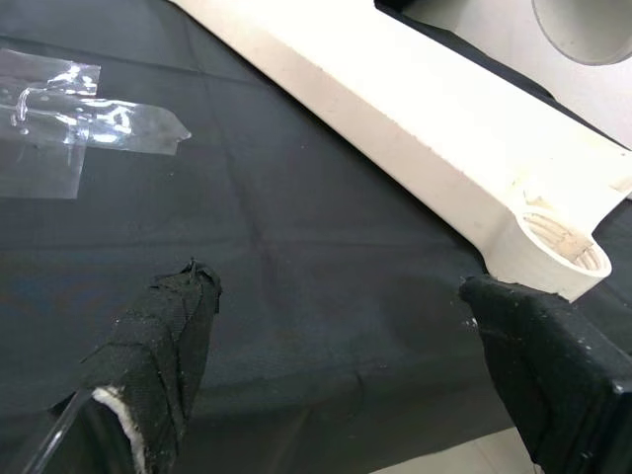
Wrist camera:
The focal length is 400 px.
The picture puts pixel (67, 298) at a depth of 6.3in.
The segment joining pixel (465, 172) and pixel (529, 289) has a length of 8.5in.
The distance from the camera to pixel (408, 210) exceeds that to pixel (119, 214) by 3.7in.
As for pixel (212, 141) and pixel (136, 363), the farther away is pixel (212, 141).
